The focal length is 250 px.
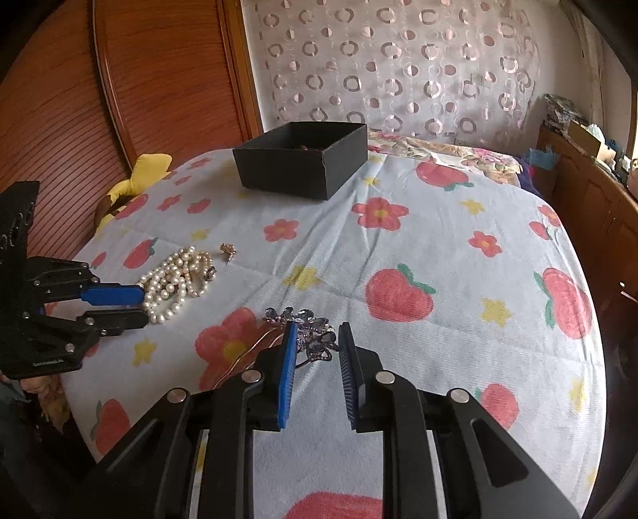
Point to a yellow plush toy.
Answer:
(136,176)

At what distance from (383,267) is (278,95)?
2.30 meters

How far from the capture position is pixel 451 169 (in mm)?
293

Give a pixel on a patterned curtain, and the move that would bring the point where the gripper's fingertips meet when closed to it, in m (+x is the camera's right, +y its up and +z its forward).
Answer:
(399,68), offset (0.613, 1.551, 1.184)

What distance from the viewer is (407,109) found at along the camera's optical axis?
1.55 metres

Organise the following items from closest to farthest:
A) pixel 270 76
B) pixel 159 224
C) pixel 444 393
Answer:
pixel 444 393
pixel 159 224
pixel 270 76

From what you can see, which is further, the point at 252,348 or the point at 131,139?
the point at 131,139

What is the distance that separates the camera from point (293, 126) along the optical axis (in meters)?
0.33

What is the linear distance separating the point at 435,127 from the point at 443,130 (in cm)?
7.2

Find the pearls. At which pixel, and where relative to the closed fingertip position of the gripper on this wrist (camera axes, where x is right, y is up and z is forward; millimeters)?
(176, 284), offset (-122, 24, 55)

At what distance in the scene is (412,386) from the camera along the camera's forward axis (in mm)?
70

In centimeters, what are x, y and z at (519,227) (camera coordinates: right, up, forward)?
(22.2, 4.6, 20.0)

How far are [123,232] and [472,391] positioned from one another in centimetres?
44.0

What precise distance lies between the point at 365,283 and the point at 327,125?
0.828ft

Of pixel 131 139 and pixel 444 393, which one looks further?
pixel 131 139

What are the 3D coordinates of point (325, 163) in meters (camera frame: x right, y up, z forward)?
(0.007, 0.101, 0.221)

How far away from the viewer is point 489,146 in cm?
144.2

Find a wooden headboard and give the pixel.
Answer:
[120, 100]

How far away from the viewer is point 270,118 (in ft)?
6.57

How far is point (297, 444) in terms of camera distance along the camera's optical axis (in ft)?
0.34

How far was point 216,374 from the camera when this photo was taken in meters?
0.14
